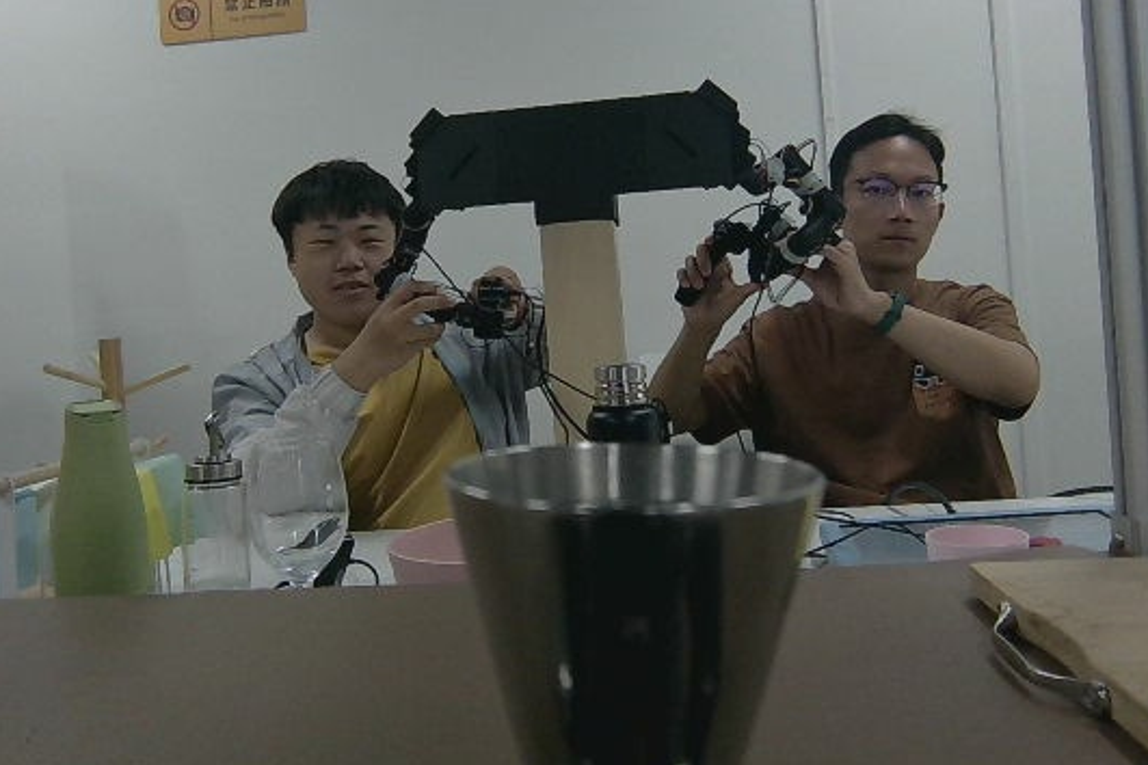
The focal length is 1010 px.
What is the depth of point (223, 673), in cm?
52.5
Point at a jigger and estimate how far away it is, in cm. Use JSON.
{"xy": [634, 569], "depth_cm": 19.3}
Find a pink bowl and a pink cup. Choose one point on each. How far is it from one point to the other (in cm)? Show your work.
Pink bowl: pixel (437, 541), depth: about 89.9 cm
Pink cup: pixel (950, 541), depth: about 80.4 cm
Gap in the image plane: about 42.1 cm
Depth gap = 89.9 - 80.4 = 9.5 cm
Distance = sqrt(gap in the image plane^2 + depth gap^2) = sqrt(42.1^2 + 9.5^2) = 43.2 cm
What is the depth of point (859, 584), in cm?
60.3
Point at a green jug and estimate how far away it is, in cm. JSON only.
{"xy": [100, 547], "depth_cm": 76.8}
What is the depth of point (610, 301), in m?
1.265
